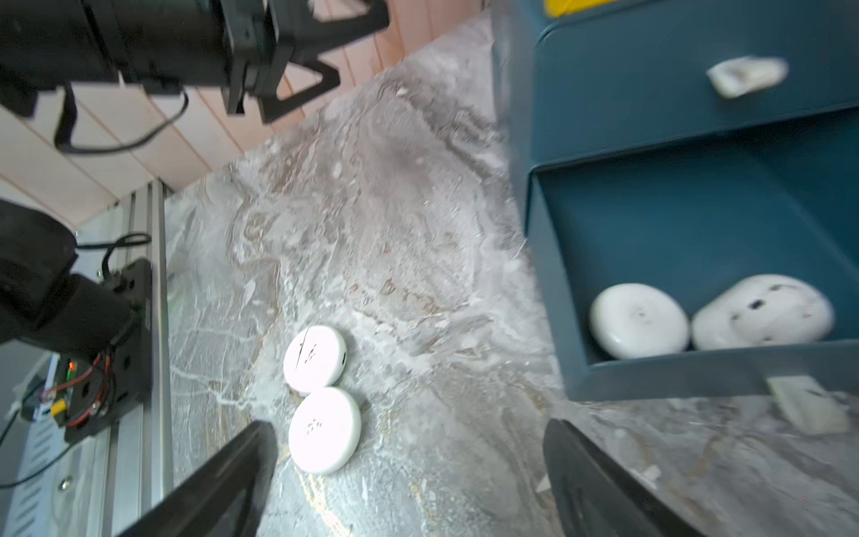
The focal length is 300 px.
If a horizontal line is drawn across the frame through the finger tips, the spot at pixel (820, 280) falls above it.
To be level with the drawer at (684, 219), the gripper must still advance 0.158 m.
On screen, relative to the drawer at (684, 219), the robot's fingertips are lower.
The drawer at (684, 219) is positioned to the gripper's right.
